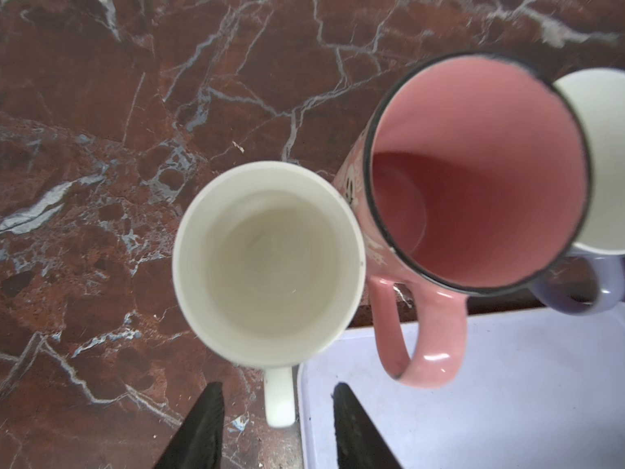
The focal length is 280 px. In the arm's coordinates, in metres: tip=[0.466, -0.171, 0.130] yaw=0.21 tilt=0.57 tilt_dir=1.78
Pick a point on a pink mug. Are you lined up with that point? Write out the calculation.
Pink mug: at (476, 169)
Where the gripper would land: (279, 369)
Error right in the image ≈ 0.108 m
Error up in the image ≈ 0.093 m
Image right, in the arm's axes = (cos(yaw), sin(yaw)) = (cos(0.21), sin(0.21)) = (0.978, 0.208)
Image up, in the arm's axes = (-sin(yaw), cos(yaw)) = (-0.208, 0.978)
Move = error right · image right + error up · image up = 0.108 · (0.978, 0.208) + 0.093 · (-0.208, 0.978) = (0.086, 0.113) m
New position = tip + move = (0.466, -0.171) + (0.086, 0.113) = (0.552, -0.058) m
Distance to move = √(0.086² + 0.113²) = 0.142 m
Lined up (within 0.02 m)? 0.142 ≥ 0.02, so no
